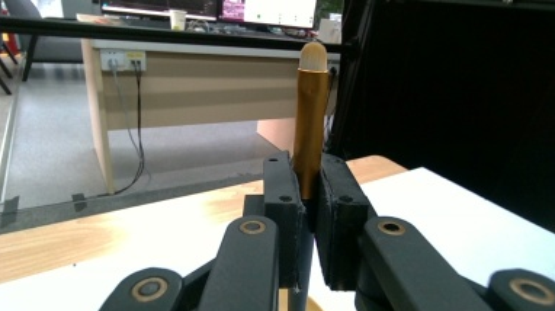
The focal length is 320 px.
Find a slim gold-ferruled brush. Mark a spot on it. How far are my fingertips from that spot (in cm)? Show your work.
Where the fingertips would meet: at (298, 192), depth ≈ 11.2 cm
Slim gold-ferruled brush: at (314, 55), depth ≈ 8.9 cm
Forward = object depth − fingertip depth = 8.9 − 11.2 = -2.3 cm
Right of the fingertips ≈ 0.2 cm
Down from the fingertips ≈ -4.0 cm
Straight-line distance = √(forward² + right² + down²) = √((-2.3)² + 0.2² + (-4.0)²) = 4.6 cm
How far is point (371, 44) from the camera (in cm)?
137.5
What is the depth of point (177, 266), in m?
0.317
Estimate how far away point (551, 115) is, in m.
0.888
